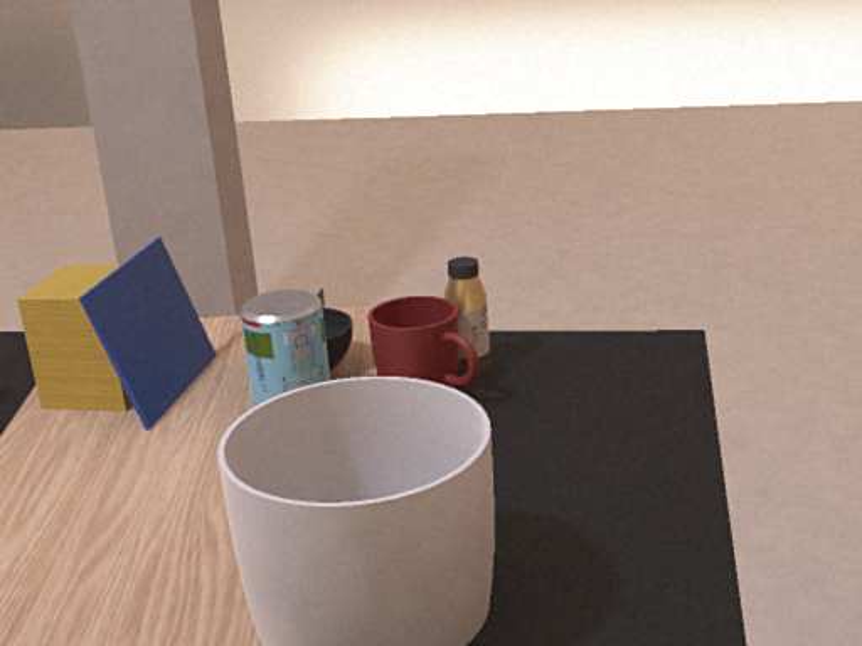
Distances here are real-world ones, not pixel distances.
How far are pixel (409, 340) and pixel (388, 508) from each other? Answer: 397 millimeters
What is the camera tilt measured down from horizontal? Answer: 22 degrees
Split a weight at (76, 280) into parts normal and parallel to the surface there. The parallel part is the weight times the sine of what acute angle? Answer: 0 degrees
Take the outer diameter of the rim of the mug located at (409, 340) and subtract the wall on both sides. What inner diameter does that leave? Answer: 77 millimeters
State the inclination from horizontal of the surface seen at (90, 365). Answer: 90 degrees
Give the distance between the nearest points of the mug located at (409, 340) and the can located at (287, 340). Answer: 44 millimeters
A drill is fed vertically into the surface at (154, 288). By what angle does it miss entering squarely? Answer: 72 degrees
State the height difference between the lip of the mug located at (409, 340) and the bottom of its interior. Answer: 74 millimeters
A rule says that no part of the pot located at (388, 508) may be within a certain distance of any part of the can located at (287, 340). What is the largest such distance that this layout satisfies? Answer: 197 millimeters
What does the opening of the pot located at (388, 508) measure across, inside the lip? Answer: 169 millimeters
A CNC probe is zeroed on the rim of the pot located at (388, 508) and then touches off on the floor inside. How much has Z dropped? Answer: 130 millimeters
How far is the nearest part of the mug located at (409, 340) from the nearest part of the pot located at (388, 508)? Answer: 216 millimeters
